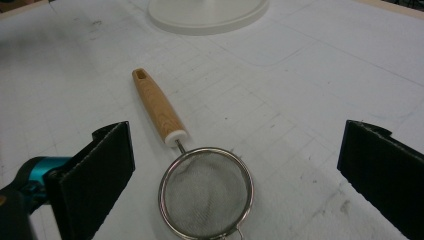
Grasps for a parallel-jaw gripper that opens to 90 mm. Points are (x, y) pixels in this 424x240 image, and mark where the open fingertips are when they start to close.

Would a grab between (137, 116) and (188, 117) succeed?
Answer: Yes

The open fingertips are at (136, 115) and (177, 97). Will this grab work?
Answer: Yes

